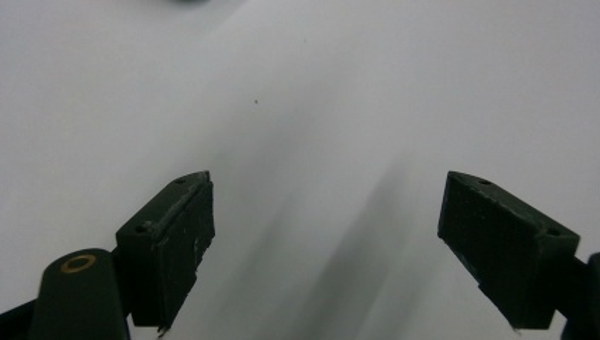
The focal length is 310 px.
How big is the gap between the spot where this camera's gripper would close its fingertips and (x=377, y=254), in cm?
4.1

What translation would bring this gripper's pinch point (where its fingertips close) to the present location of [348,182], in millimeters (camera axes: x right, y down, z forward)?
(13, -2, 30)

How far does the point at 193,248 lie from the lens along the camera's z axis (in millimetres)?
81

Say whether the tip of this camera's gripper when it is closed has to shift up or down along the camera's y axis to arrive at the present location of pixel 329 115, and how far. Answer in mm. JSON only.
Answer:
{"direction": "up", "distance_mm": 35}

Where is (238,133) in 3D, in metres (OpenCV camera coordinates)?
(-0.030, -0.018, 0.151)

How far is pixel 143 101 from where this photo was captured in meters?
0.158

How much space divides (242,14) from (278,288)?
15.0 cm

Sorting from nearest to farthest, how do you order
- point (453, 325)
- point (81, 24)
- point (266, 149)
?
1. point (453, 325)
2. point (266, 149)
3. point (81, 24)

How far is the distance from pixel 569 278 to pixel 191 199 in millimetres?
88

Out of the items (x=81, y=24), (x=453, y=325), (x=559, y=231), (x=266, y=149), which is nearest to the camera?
(x=559, y=231)

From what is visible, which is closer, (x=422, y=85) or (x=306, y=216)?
(x=306, y=216)

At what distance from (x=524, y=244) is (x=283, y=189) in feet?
0.311

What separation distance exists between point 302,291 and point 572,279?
8.9cm

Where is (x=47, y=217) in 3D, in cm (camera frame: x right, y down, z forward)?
(-11.4, 2.1, 13.7)

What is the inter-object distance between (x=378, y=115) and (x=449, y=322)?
9.6cm

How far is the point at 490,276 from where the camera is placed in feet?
0.249

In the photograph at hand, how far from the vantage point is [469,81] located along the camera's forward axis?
161mm

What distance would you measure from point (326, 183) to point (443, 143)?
0.200 ft

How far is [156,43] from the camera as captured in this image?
0.170 m

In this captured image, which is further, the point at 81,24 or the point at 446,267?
the point at 81,24

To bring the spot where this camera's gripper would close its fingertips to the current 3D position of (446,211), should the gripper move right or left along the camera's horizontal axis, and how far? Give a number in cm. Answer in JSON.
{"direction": "right", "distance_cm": 3.4}

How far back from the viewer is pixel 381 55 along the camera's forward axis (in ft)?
0.548

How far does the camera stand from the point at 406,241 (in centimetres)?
13.3

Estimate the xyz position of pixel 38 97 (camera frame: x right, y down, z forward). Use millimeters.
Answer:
(-136, -38, 158)

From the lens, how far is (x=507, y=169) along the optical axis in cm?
14.4

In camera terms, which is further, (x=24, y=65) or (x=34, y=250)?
(x=24, y=65)

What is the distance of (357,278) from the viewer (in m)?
0.129
